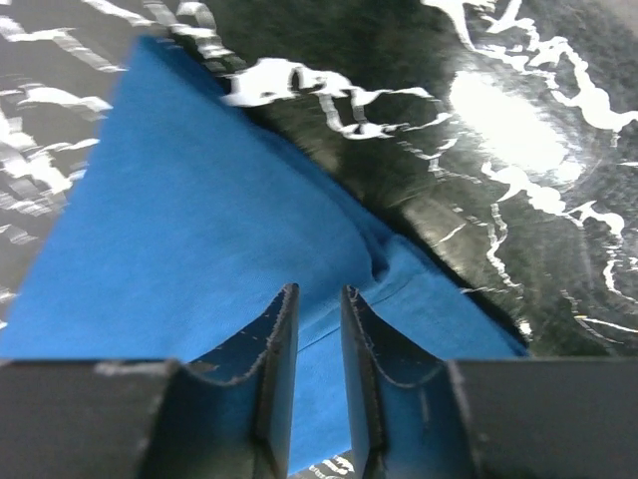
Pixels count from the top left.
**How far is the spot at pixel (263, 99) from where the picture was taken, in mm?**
147 mm

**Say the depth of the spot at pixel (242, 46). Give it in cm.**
13.9 cm

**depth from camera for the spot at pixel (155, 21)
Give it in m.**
0.140 m

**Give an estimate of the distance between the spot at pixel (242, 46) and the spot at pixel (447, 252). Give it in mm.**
114 mm

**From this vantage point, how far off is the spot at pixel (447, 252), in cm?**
16.6 cm

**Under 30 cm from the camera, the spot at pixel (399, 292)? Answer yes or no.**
yes

